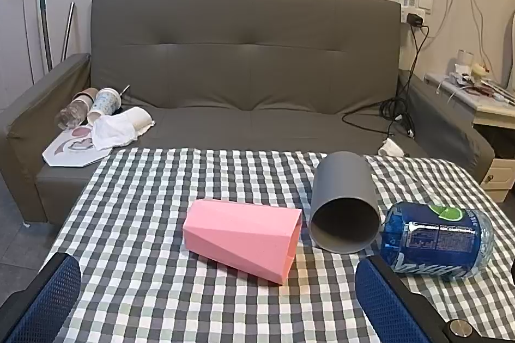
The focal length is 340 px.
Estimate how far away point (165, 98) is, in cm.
117.9
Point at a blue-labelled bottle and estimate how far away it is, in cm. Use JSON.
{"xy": [437, 239], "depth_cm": 25.1}
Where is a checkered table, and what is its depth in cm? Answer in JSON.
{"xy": [207, 339], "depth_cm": 23.3}
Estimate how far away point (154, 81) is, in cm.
116.1
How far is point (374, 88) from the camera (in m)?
1.142
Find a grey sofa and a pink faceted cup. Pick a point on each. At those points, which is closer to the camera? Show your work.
Grey sofa: pixel (245, 72), depth ≈ 114.4 cm
Pink faceted cup: pixel (242, 237), depth ≈ 27.0 cm
Comparison: 27.0 < 114.4
Closer: pink faceted cup
